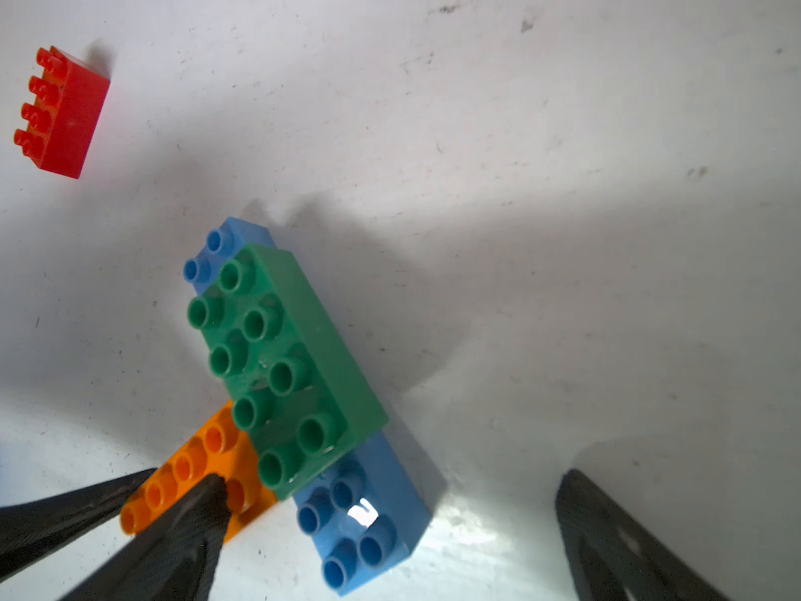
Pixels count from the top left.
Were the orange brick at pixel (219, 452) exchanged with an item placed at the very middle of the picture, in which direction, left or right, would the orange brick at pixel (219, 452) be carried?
right
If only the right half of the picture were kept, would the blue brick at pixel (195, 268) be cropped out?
yes
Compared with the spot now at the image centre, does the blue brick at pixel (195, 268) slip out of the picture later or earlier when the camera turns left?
later
